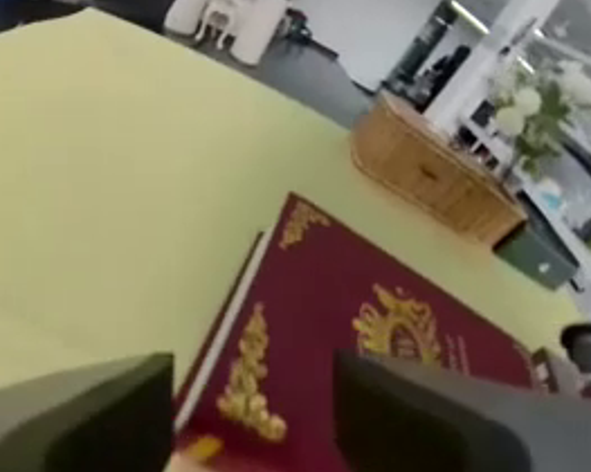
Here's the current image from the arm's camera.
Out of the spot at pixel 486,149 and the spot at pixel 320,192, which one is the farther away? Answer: spot at pixel 486,149
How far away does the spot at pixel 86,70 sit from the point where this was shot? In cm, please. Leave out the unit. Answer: 28.1
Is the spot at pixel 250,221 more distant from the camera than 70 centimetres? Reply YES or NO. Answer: NO
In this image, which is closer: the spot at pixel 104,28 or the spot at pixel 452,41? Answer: spot at pixel 104,28
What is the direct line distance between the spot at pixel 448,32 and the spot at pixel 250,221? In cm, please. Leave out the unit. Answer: 612.6
